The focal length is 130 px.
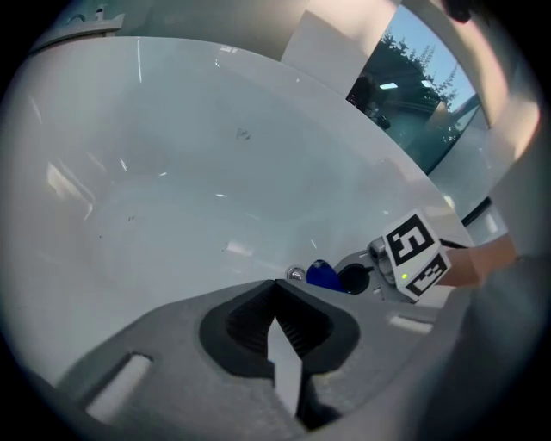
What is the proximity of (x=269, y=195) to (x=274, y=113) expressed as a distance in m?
0.221

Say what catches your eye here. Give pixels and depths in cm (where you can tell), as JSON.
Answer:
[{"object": "blue cloth", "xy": [322, 274], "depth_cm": 20.9}, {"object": "dark window", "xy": [414, 94]}, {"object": "drain", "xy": [296, 274], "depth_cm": 39.5}]

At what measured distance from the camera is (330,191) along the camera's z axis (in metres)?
0.370

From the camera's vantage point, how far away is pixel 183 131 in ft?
0.863

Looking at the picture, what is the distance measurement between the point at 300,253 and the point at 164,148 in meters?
0.515

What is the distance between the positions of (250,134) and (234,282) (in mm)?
403

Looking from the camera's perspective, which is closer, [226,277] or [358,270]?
[358,270]

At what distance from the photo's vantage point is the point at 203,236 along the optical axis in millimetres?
337

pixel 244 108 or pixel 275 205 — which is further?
pixel 275 205

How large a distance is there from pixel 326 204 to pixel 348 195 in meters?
0.074

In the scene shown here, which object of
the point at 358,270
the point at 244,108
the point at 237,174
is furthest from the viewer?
the point at 237,174

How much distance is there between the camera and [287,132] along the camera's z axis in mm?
296

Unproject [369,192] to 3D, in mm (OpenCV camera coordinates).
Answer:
(299, -81, 358)

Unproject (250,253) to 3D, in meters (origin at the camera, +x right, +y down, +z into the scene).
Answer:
(-0.073, 0.105, 0.371)

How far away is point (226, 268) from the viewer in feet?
1.110

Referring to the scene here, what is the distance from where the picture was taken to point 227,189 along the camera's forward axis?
35.4 centimetres

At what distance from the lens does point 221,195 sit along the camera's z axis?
1.165 feet

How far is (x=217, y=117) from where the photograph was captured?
26.2 centimetres
